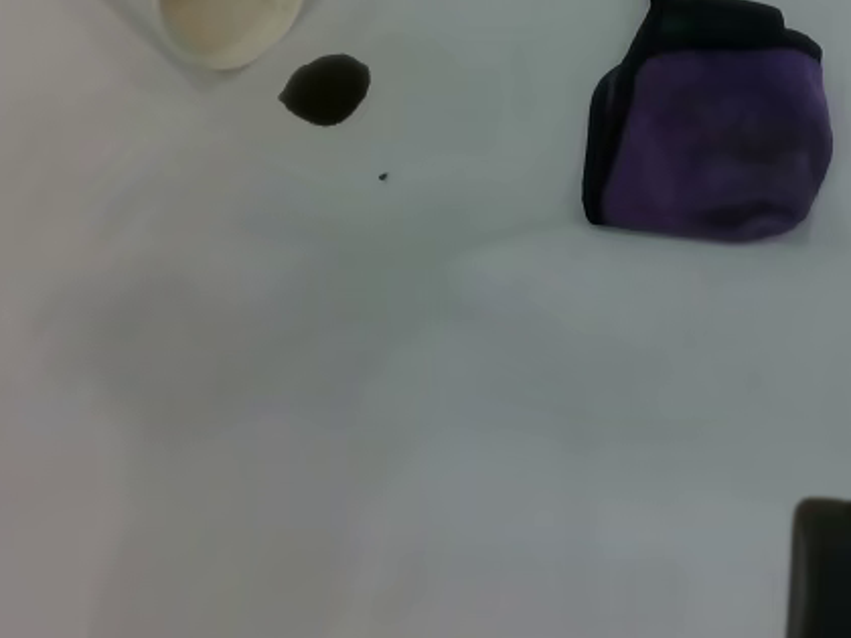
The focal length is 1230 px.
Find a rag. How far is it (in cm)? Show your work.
Location: (718, 138)
Endpoints: (606, 72), (832, 149)
Apparent size = sqrt((832 - 606)^2 + (149 - 72)^2) = 239 px
Actual size ≈ 11.5 cm
Distance from the camera = focal length * actual size / apparent size = 1230 * 11.5 / 239 = 59.2 cm
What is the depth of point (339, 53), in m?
0.630
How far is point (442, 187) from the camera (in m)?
0.581
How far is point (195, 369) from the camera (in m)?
0.544
